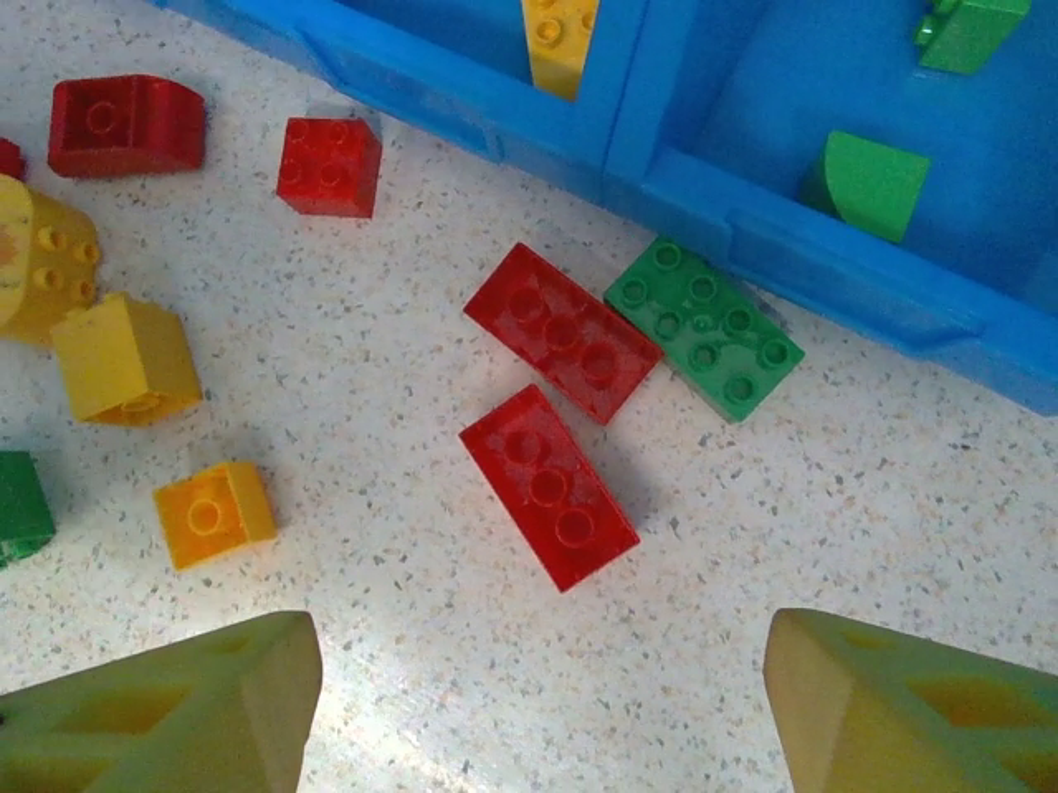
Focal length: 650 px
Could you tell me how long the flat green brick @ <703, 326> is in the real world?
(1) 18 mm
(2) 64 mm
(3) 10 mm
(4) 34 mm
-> 2
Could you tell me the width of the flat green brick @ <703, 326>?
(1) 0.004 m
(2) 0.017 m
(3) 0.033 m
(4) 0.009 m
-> 3
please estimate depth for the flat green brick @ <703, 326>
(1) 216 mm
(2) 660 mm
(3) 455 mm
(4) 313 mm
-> 1
